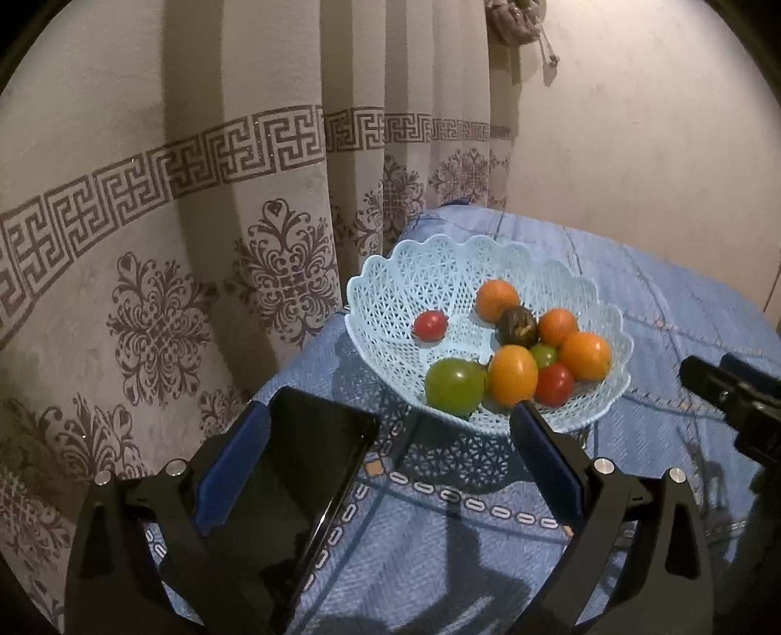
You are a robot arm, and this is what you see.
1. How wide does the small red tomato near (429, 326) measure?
28 mm.
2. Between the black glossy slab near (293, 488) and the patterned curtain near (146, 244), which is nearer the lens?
The black glossy slab.
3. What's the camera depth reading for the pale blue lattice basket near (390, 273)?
255 mm.
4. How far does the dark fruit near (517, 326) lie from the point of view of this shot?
217 mm.
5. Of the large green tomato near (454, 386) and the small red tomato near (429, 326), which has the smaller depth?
The large green tomato.
